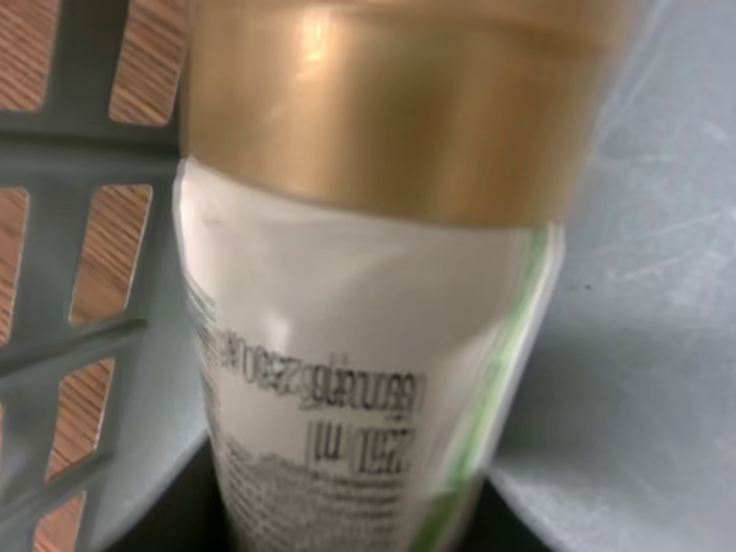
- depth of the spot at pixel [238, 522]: 2.7 inches.
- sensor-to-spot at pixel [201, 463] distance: 2.9 inches.
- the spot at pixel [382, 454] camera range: 2.6 inches.
